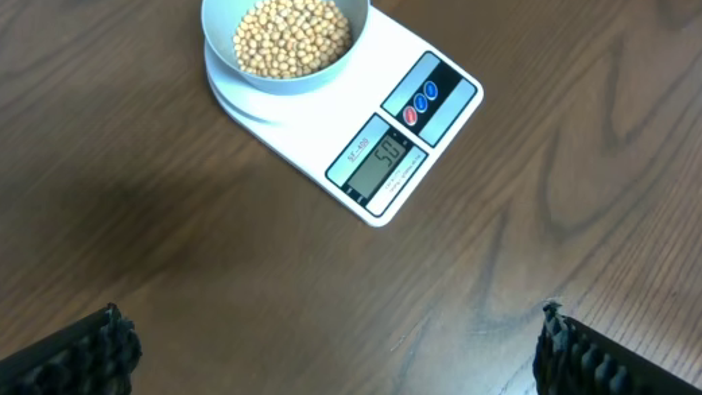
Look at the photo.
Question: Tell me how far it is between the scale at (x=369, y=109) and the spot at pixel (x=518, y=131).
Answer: Approx. 12.9 cm.

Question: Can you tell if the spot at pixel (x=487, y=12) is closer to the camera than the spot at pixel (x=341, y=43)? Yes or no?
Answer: No.

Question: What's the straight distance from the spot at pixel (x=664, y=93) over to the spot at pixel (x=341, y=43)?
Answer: Approx. 28.7 cm.

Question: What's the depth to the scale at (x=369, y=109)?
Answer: Approx. 35.1 cm.

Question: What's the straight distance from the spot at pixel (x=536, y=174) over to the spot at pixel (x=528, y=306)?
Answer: Approx. 10.7 cm.

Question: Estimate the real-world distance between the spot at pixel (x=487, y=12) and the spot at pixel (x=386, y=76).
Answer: Approx. 12.8 cm.

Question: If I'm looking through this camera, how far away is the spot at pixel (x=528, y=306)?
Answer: Approx. 33.7 cm.

